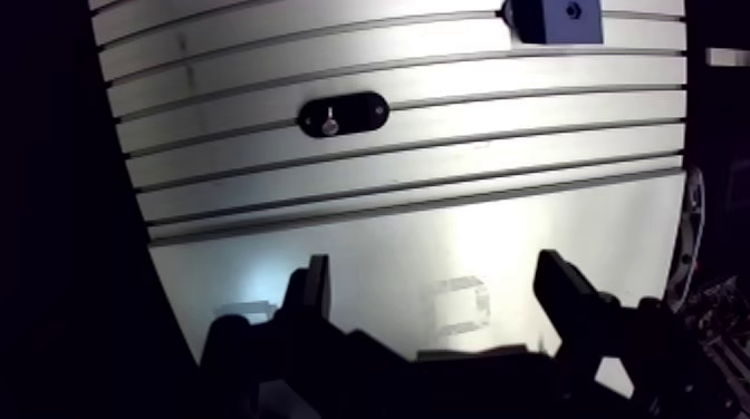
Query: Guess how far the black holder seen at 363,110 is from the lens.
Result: 47cm
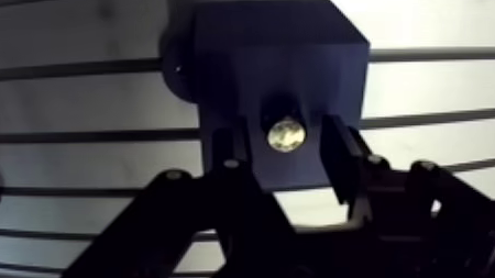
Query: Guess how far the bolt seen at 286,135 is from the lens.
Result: 18cm
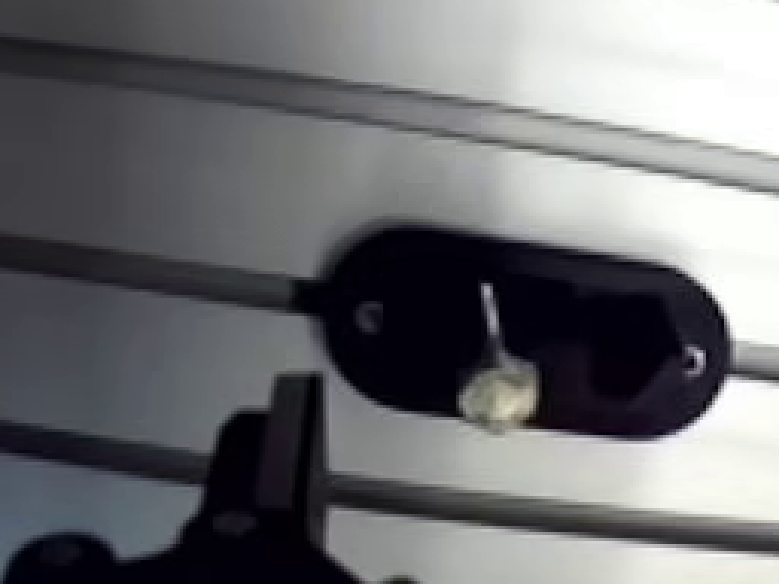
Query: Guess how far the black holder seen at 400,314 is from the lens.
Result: 28cm
